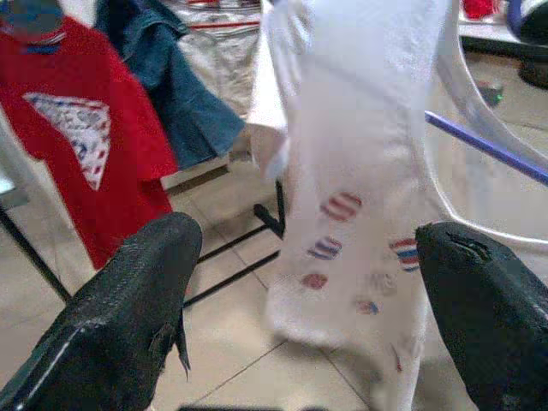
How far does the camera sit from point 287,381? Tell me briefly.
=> The range from the camera to point 287,381 is 868 mm.
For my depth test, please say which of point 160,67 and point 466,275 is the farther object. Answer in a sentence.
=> In this photo, of point 160,67 and point 466,275, the more distant one is point 160,67.
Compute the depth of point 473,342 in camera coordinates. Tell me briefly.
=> The image puts point 473,342 at a depth of 74 mm.
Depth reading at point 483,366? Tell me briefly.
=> Point 483,366 is at a depth of 71 mm.
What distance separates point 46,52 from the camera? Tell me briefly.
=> The camera sees point 46,52 at a depth of 557 mm.
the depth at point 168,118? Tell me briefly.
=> Point 168,118 sits 663 mm from the camera.
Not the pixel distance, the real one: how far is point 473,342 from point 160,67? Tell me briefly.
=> The distance from point 473,342 to point 160,67 is 639 mm.
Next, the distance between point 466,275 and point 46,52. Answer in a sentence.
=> A string stretched from point 466,275 to point 46,52 would measure 687 mm.
